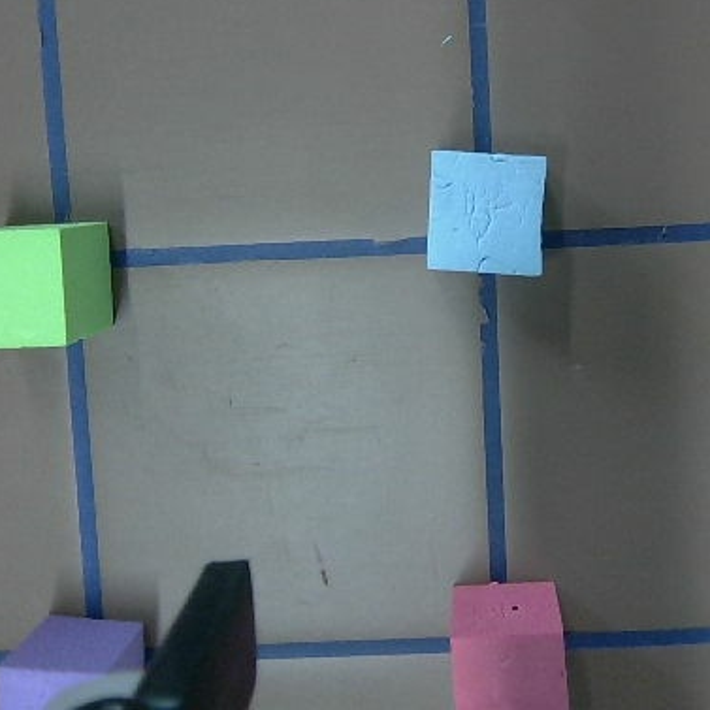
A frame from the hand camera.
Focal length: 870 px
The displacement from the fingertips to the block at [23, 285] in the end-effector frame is 0.232 m to the left, 0.012 m up and 0.292 m forward.
